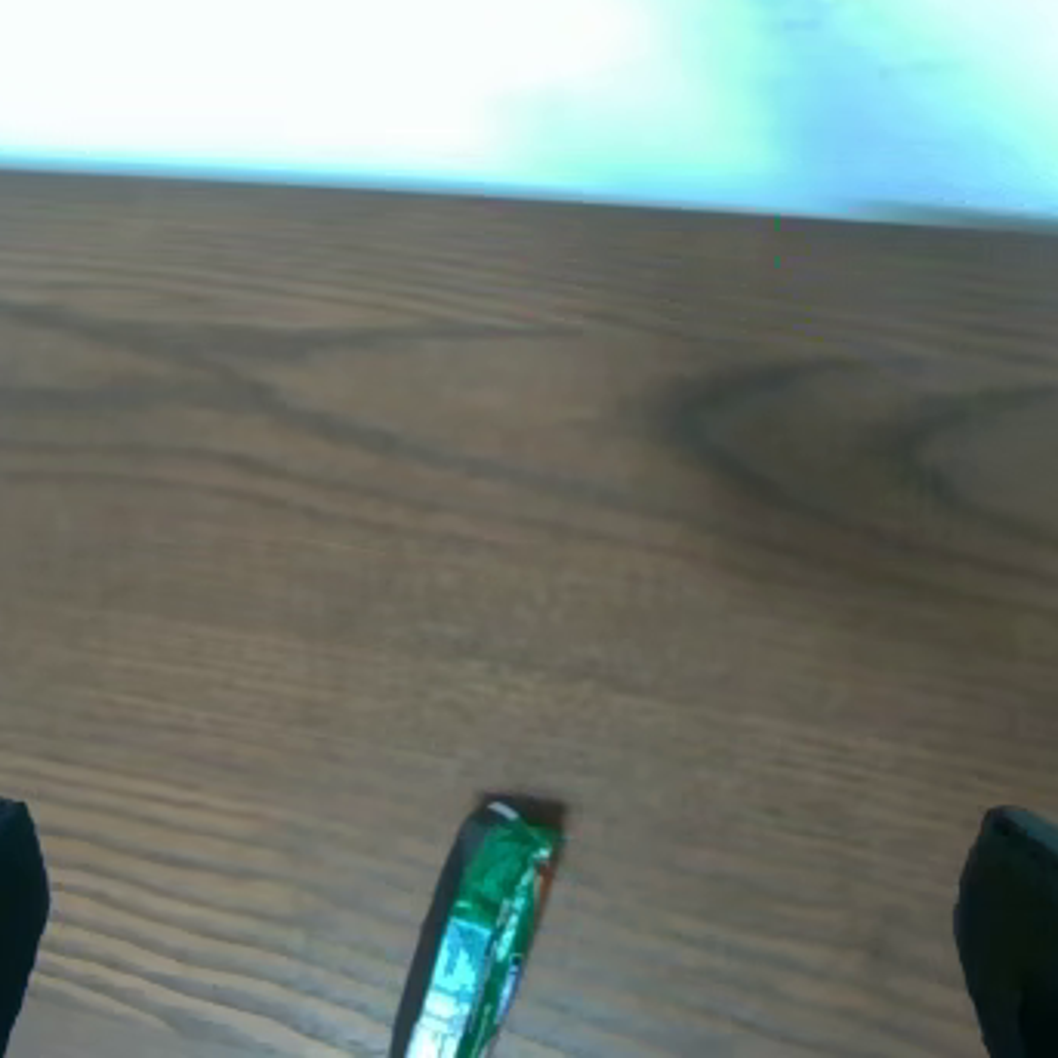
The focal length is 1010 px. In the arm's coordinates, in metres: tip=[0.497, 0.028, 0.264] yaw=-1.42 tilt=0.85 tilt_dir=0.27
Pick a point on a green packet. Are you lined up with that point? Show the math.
Green packet: pixel (479, 920)
Spot straight below the gripper: (585, 896)
Offset right in the image ≈ -0.034 m
Offset up in the image ≈ -0.008 m
Image right, in the arm's axes = (cos(yaw), sin(yaw)) = (cos(-1.42), sin(-1.42)) = (0.150, -0.989)
Image up, in the arm's axes = (-sin(yaw), cos(yaw)) = (0.989, 0.150)
Move = offset right * image right + offset up * image up = -0.034 * (0.150, -0.989) + (-0.008) * (0.989, 0.150) = (-0.013, 0.032) m
New position = tip + move = (0.497, 0.028) + (-0.013, 0.032) = (0.484, 0.060) m
Distance to move = sqrt((-0.013)^2 + 0.032^2) = 0.035 m
Lined up (within 0.02 m)? 0.035 >= 0.02, so no
